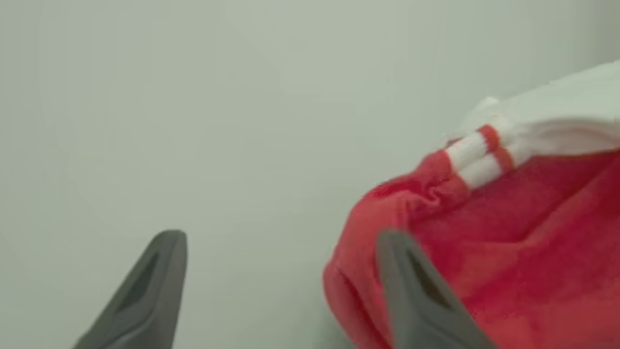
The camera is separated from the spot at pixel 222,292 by 58.7 cm.
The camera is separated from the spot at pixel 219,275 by 58.1 cm.
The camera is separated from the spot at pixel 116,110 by 47.1 cm.
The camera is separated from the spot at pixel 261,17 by 54.7 cm.
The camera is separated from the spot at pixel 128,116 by 48.0 cm.
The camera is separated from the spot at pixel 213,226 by 56.3 cm.
